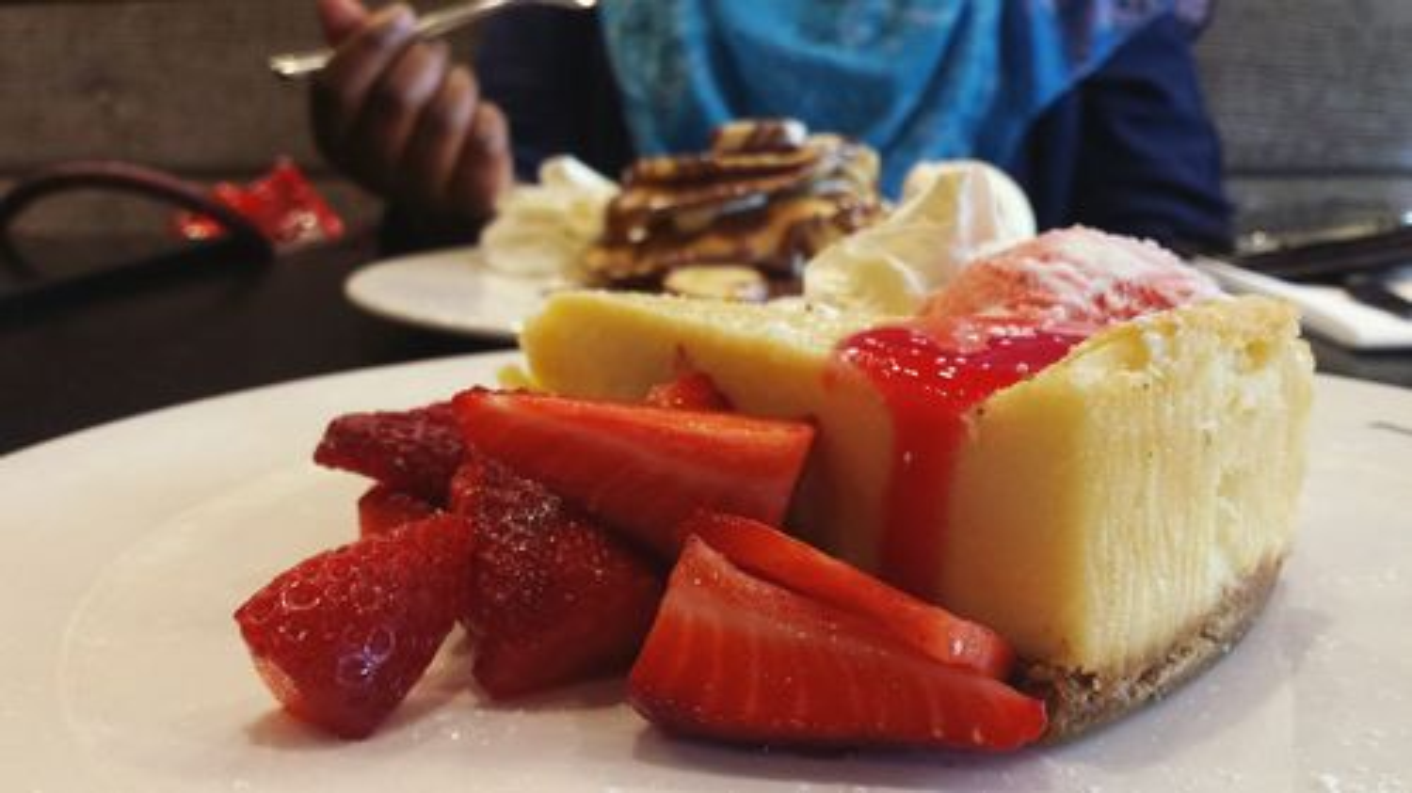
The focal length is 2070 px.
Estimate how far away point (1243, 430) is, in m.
0.25
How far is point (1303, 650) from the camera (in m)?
0.24
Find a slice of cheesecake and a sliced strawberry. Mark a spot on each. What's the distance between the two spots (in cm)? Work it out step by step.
Slice of cheesecake: at (1023, 481), depth ≈ 22.9 cm
Sliced strawberry: at (806, 673), depth ≈ 22.0 cm
Difference in the image plane ≈ 3.2 cm
Depth difference = 22.9 - 22.0 = 0.9 cm
Distance = √(difference in the image plane² + depth difference²) = √(3.2² + 0.9²) = 3.3 cm
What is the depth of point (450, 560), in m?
0.23
